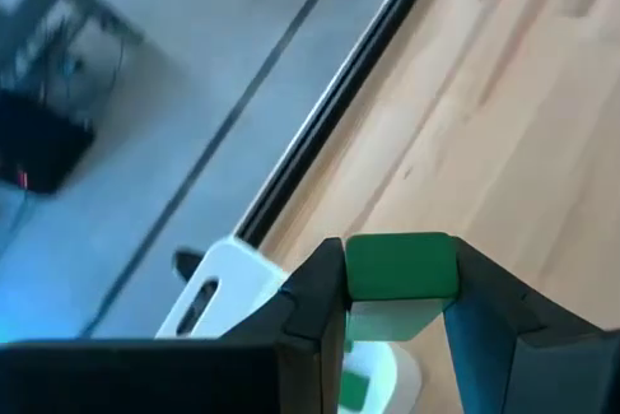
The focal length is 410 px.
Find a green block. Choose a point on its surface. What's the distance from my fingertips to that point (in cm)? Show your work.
Where the fingertips would meet: at (394, 260), depth ≈ 11.0 cm
Green block: at (400, 265), depth ≈ 8.8 cm
Ahead = object depth - fingertip depth = 8.8 - 11.0 = -2.2 cm
Right of the fingertips ≈ -0.1 cm
Down from the fingertips ≈ -0.3 cm
Straight-line distance = √(ahead² + right² + down²) = √((-2.2)² + (-0.1)² + (-0.3)²) = 2.2 cm
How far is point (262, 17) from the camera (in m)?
2.27
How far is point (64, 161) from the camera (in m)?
2.42
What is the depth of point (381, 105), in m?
0.44
